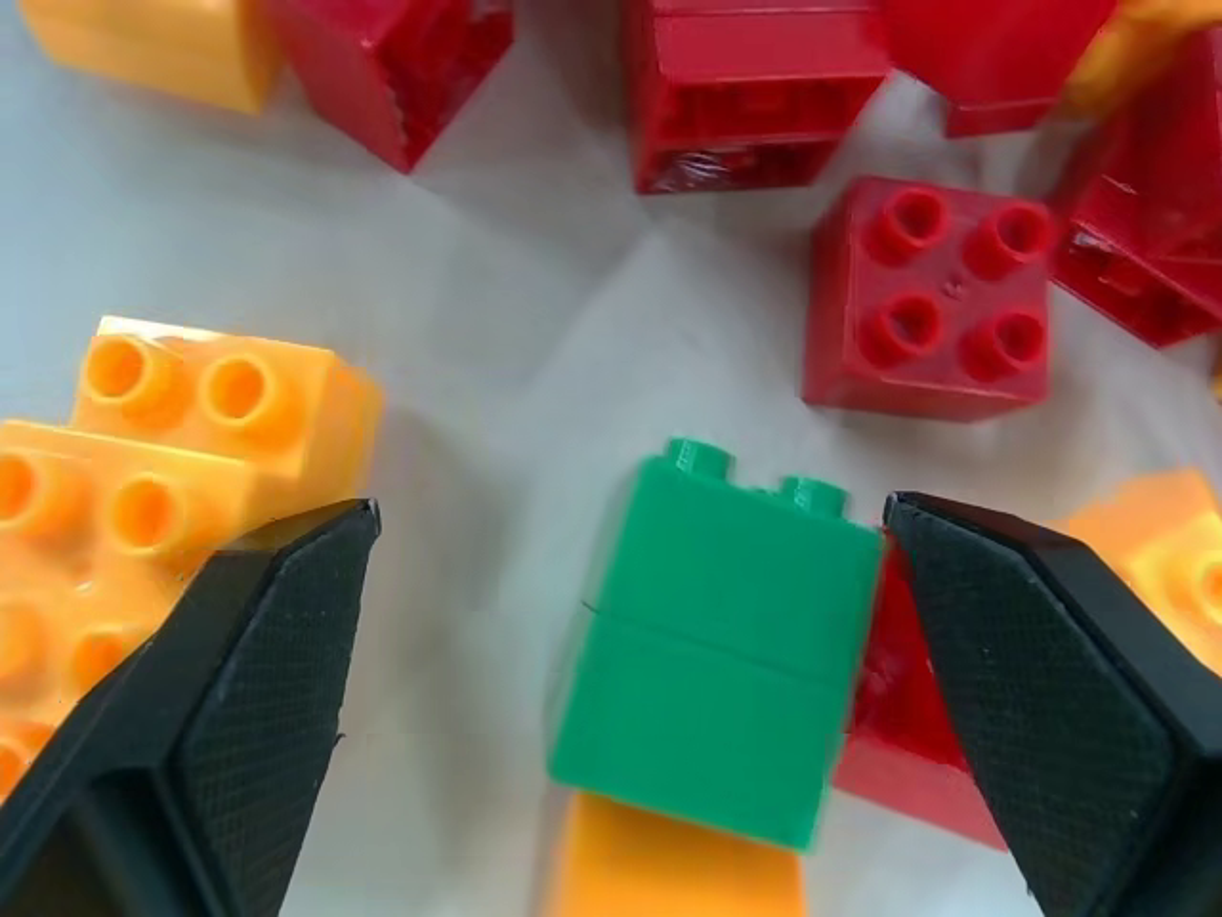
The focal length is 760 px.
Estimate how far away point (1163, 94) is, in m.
0.105
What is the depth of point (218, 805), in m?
0.060
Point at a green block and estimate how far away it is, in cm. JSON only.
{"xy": [701, 698], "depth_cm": 8.9}
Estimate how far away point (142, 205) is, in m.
0.112
